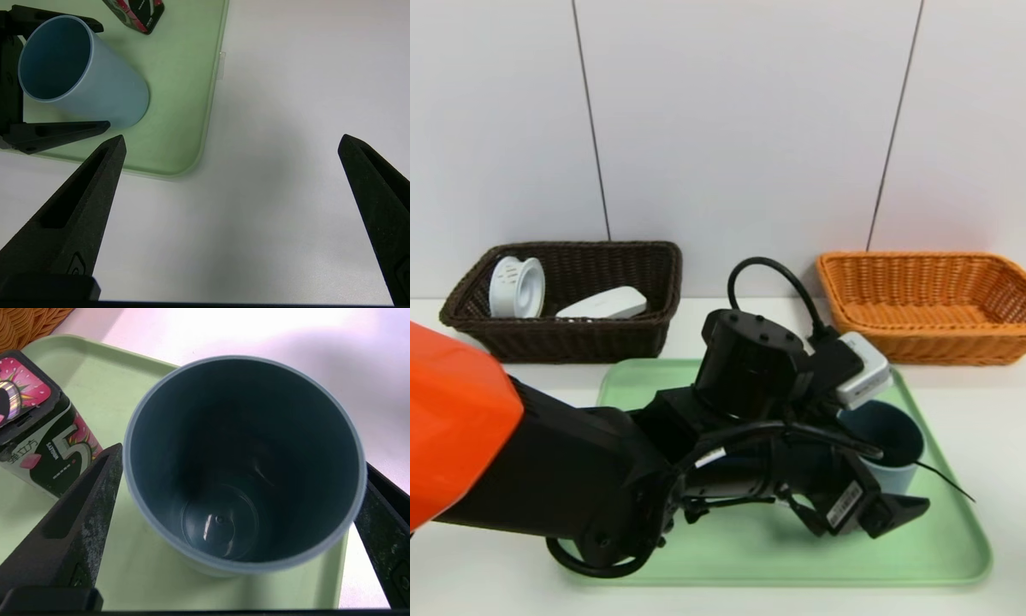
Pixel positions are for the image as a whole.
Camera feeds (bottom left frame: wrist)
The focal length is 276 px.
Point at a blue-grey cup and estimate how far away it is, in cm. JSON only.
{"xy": [244, 466], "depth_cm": 14.5}
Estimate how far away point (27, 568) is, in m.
0.065
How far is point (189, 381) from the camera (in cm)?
9.5
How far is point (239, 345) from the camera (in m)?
0.248
